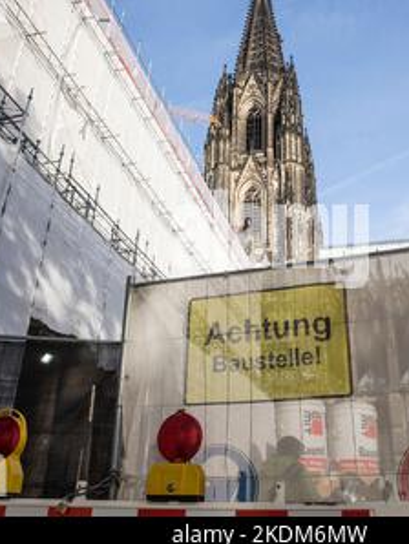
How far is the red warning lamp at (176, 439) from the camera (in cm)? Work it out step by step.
Opposite edges: (180, 409), (180, 463)
True span ≈ 33.6 cm
Apparent span = 463 − 409 = 54 px
Focal length ≈ 510 px
Depth = focal length × true span ÷ apparent span = 510 × 33.6 ÷ 54 = 317.3 cm
